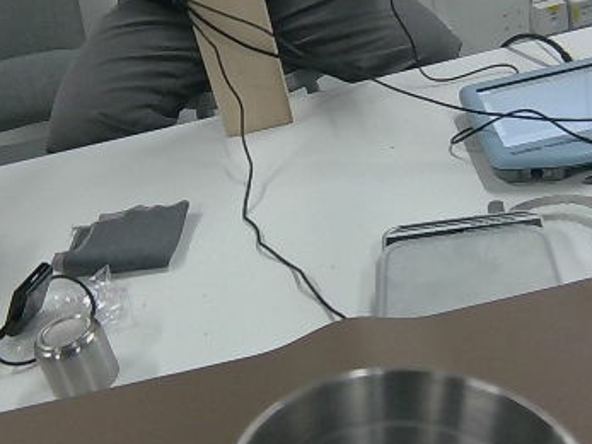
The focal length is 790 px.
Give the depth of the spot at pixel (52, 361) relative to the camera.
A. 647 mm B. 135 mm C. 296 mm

A. 647 mm

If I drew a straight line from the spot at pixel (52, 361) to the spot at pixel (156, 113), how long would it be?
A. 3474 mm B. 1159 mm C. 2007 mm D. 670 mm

D. 670 mm

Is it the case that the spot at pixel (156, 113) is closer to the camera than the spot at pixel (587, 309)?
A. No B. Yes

A. No

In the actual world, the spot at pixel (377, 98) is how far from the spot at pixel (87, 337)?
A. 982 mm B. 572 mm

B. 572 mm

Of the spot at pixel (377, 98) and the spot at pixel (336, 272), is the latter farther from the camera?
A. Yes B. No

B. No

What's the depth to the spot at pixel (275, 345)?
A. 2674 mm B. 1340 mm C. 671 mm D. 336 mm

C. 671 mm

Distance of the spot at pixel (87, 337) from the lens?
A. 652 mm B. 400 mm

A. 652 mm

